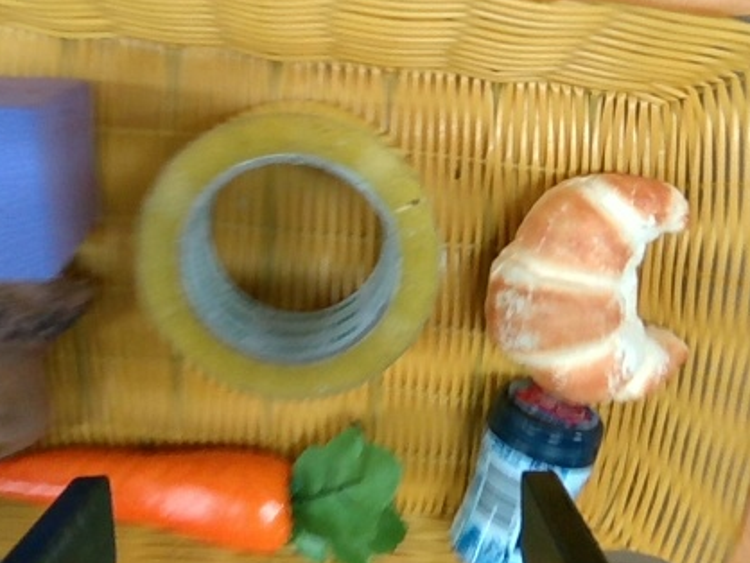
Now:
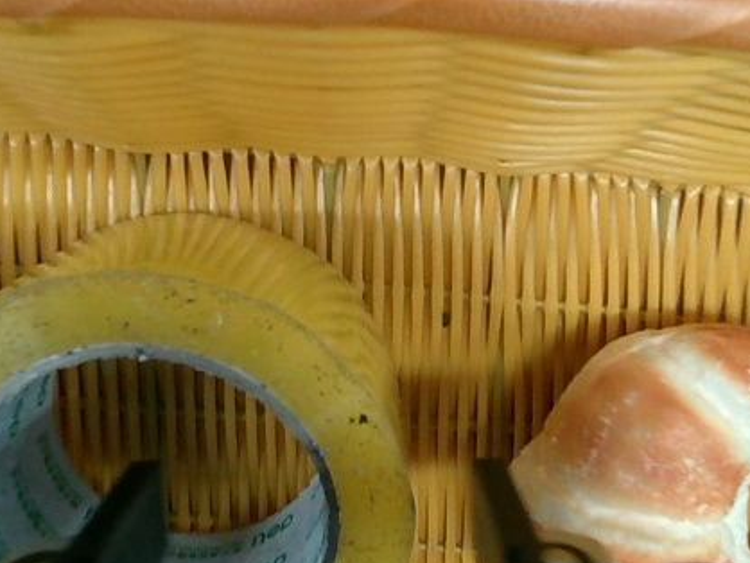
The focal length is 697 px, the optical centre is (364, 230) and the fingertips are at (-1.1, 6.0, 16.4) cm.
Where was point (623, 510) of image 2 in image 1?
[558, 271]
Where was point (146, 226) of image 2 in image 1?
[280, 105]
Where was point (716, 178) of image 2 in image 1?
[622, 86]
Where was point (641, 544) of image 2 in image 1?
[567, 288]
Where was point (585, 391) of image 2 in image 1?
[540, 207]
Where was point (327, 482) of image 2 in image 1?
[392, 242]
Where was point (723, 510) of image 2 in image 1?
[615, 272]
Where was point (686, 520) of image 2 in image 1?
[593, 275]
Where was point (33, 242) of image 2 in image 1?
[206, 116]
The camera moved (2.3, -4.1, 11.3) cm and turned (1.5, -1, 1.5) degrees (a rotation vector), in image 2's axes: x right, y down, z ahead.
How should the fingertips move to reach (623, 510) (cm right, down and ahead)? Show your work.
Match in image 1: (558, 271)
Lens distortion: small
Corrected for the turn = (558, 271) rotated by (-1.5, 1, -1.5) degrees = (573, 284)
Shift in y = 284 - 510 = -226 px
Pixels from centre = 284 - 230 = 54 px
Depth = (focal length * move down - pixels from centre * move ahead) / shift = (697 * (-4.1) - 54 * 11.3) / (-226) = (-2857.7 - 610.2) / (-226) = -3467.9 / (-226) = 15.3 cm
Right of the camera = (x - centre x) * depth / focal length = (623 - 364) * 15.3 / 697 = 5.7 cm
Down from the camera = (y - centre y) * depth / focal length = (510 - 230) * 15.3 / 697 = 6.1 cm
From the fingertips = (right, down, depth) - fingertips = (5.7, 6.1, 15.3) - (-1.1, 6.0, 16.4) = (6.8, 0.1, -1.1) cm
Would the fingertips close on that exact spot? no
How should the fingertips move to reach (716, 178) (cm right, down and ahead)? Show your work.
Match in image 1: (622, 86)
Lens distortion: small
Corrected for the turn = (622, 86) rotated by (-1.5, 1, -1.5) degrees = (631, 97)
Shift in x = 631 - 716 = -85 px
Pixels from centre = 631 - 364 = 267 px
Depth = (focal length * move right - pixels from centre * move ahead) / shift = (697 * 2.3 - 267 * 11.3) / (-85) = (1603.1 - 3017.1) / (-85) = -1414 / (-85) = 16.6 cm
Right of the camera = (x - centre x) * depth / focal length = (716 - 364) * 16.6 / 697 = 8.4 cm
Down from the camera = (y - centre y) * depth / focal length = (178 - 230) * 16.6 / 697 = -1.2 cm
From the fingertips = (right, down, depth) - fingertips = (8.4, -1.2, 16.6) - (-1.1, 6.0, 16.4) = (9.5, -7.2, 0.2) cm
Would the fingertips close on that exact spot? no
